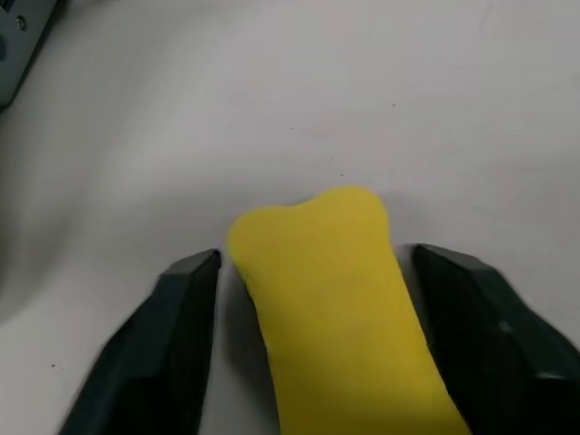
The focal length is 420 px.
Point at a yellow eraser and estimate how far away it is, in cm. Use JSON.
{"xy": [365, 404], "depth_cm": 7.6}
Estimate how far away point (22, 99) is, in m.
0.15
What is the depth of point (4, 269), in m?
0.12
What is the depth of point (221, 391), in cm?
9.5
